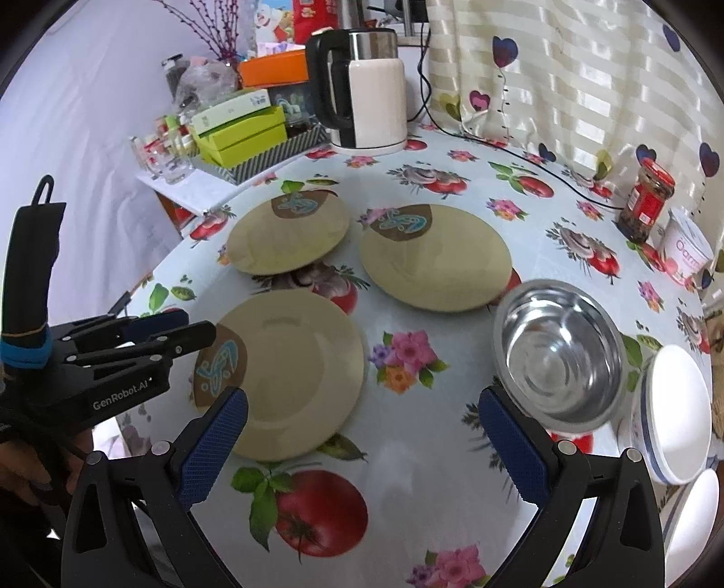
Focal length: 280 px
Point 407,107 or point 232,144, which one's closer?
point 232,144

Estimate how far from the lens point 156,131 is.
62.3cm

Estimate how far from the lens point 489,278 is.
23.5cm

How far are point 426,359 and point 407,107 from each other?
58.0cm

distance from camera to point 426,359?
21.1cm

